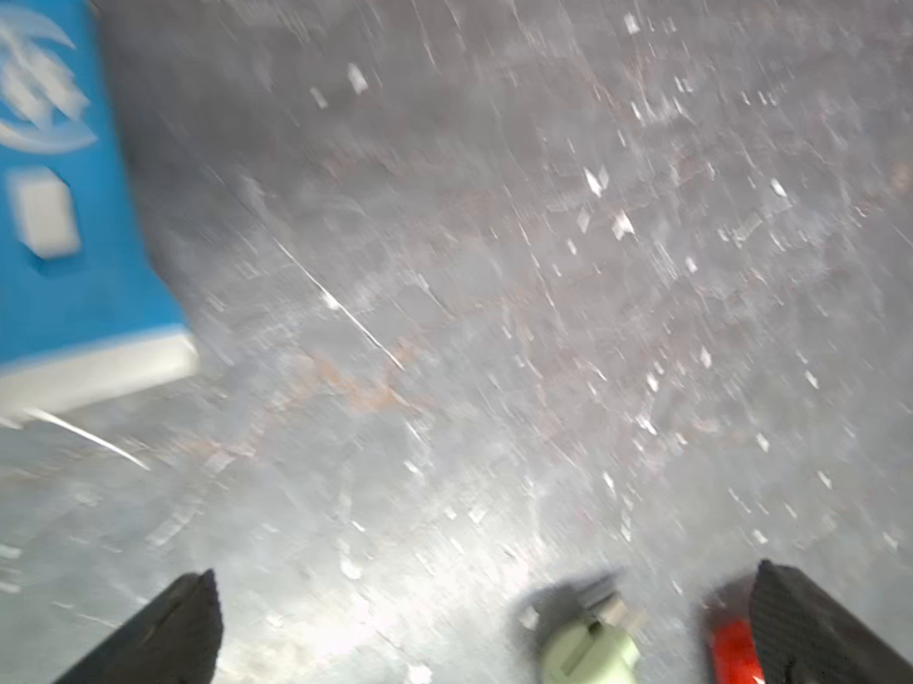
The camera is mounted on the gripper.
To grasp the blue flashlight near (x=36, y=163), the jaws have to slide left.
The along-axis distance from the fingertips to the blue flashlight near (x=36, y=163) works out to 0.074 m.
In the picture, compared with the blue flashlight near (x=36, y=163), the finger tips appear lower.
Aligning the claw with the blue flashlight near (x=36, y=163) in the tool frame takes 0.111 m left and 0.053 m up.
